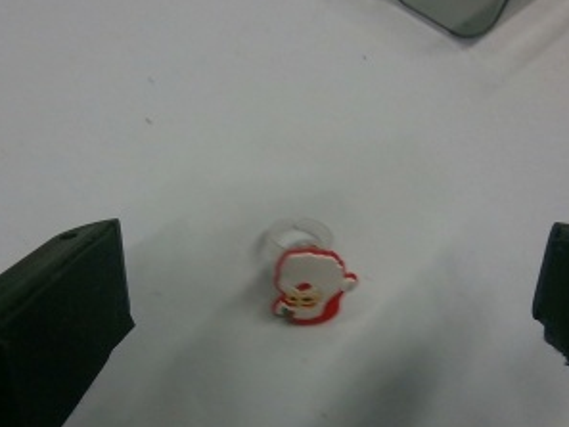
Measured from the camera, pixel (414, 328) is 0.120 m away.
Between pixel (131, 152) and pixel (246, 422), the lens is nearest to pixel (246, 422).
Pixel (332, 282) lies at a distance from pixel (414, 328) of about 0.032 m.
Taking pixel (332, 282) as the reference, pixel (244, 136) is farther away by 0.046 m.
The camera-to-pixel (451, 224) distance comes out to 0.141 m.
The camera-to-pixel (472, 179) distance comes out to 0.152 m.
